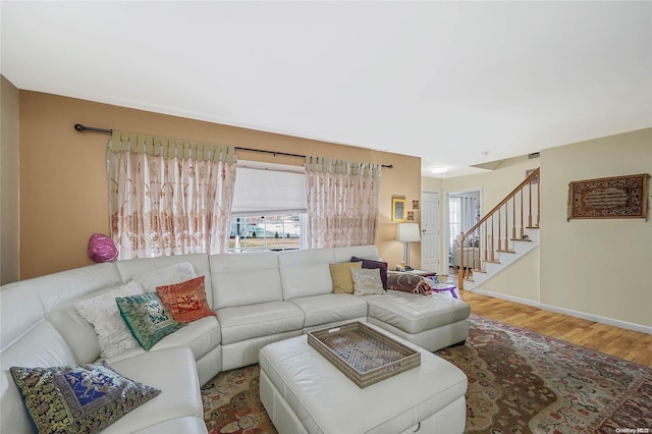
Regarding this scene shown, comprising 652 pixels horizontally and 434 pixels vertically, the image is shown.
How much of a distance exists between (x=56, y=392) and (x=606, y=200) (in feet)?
18.2

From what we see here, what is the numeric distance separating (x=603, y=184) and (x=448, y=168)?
2.38 metres

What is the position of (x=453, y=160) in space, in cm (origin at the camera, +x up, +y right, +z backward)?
(102, 231, -496)

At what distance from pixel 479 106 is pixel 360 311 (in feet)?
7.89

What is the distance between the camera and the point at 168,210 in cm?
296

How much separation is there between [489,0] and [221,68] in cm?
177

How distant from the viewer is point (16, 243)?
238 cm

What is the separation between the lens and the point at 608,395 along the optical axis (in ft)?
6.98

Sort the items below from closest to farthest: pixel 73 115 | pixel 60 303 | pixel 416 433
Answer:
pixel 416 433, pixel 60 303, pixel 73 115

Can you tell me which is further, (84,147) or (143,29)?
(84,147)

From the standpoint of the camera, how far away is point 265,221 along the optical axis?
3.78m

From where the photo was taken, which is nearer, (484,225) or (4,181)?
(4,181)

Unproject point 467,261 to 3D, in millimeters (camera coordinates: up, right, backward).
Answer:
(-1134, 3612, -7020)

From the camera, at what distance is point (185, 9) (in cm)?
148

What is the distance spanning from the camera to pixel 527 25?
5.23ft

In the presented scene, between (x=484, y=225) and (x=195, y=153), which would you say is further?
(x=484, y=225)

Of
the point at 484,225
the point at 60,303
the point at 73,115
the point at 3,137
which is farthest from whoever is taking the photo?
the point at 484,225

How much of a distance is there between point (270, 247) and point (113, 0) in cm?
289

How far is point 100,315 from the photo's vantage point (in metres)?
1.81

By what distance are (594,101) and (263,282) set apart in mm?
3683

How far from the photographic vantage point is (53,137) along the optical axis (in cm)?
253

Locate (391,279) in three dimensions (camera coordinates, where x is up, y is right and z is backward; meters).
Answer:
(-0.78, 0.82, -3.42)

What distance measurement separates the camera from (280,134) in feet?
12.0
